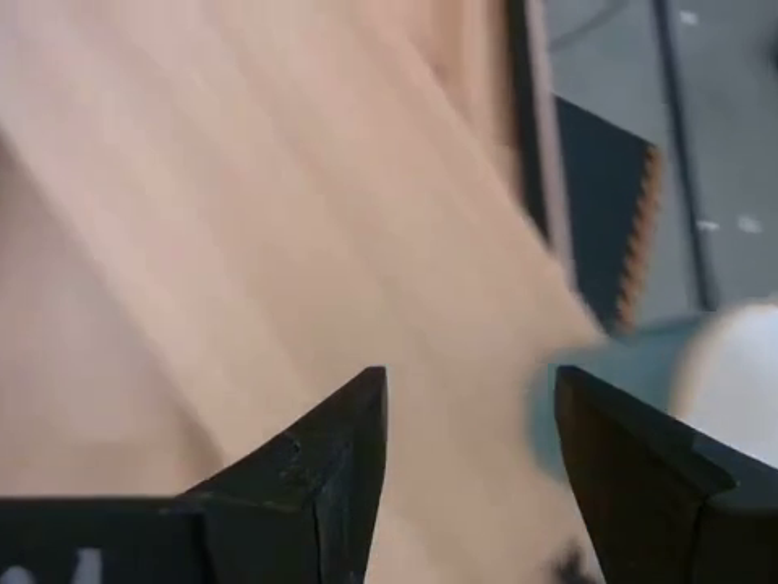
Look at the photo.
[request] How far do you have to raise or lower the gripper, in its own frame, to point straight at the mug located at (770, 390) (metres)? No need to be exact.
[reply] down 0.05
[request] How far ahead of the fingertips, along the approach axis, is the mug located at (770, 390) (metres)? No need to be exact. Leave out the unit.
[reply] 0.08
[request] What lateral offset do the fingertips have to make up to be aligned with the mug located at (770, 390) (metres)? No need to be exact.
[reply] right 0.12
